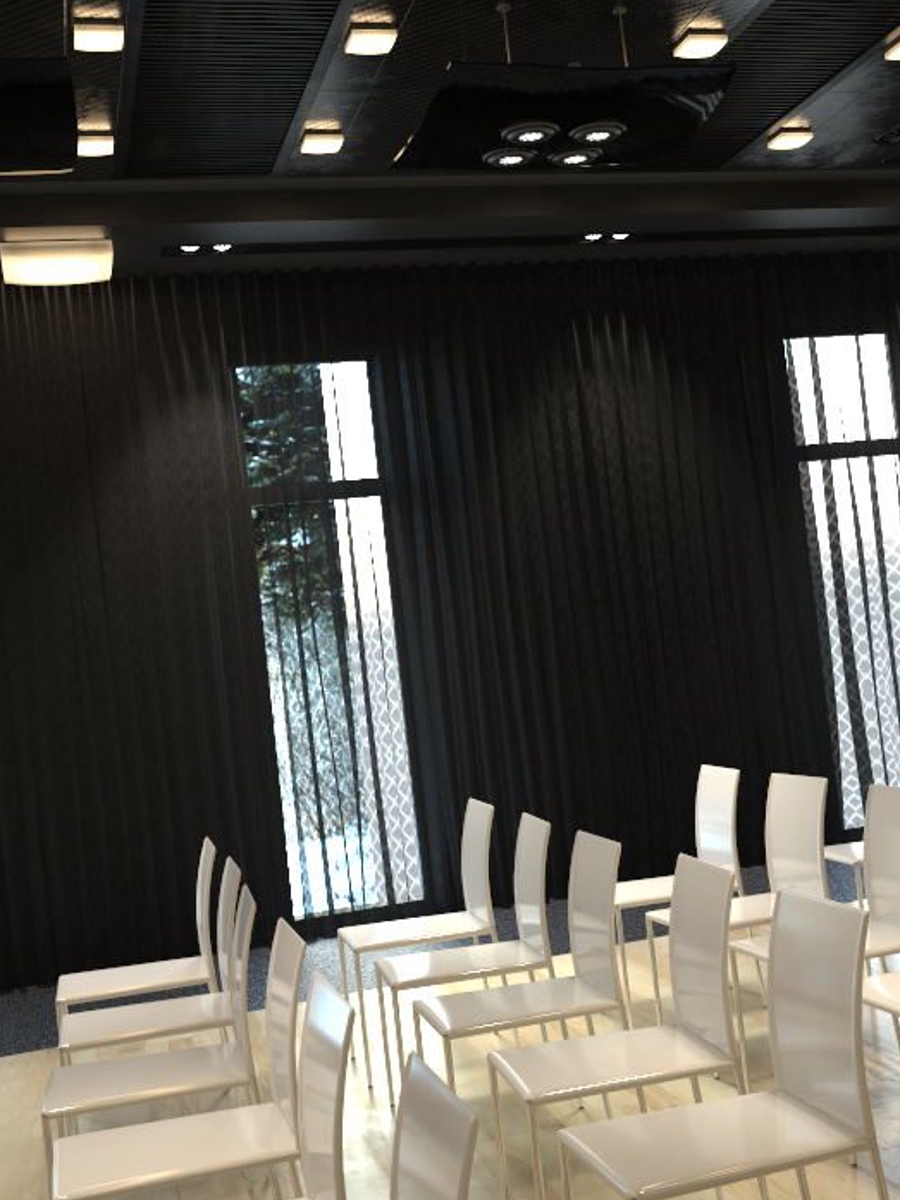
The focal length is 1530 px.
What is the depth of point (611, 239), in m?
8.207
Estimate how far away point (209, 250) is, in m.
7.548
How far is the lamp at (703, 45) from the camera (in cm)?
592.6
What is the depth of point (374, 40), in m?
5.497
